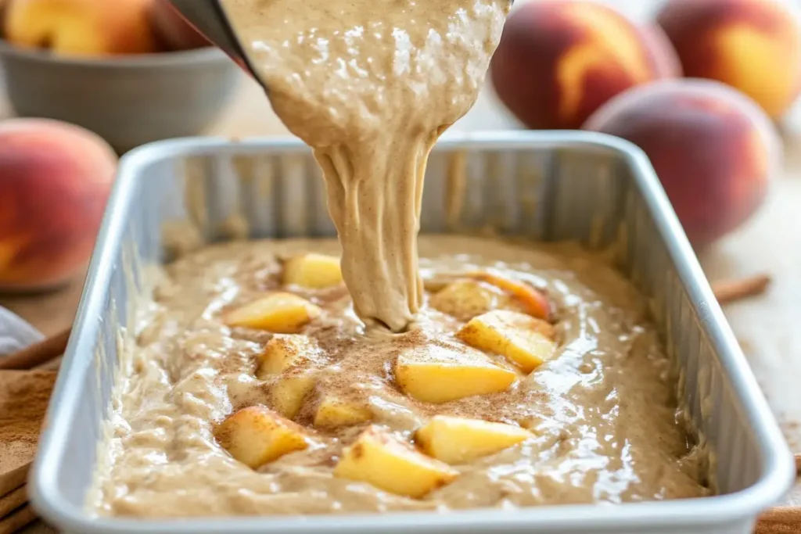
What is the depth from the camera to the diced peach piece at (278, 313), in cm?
46.9
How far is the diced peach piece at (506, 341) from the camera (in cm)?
45.2
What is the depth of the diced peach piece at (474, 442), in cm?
40.7
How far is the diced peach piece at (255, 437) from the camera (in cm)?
41.1
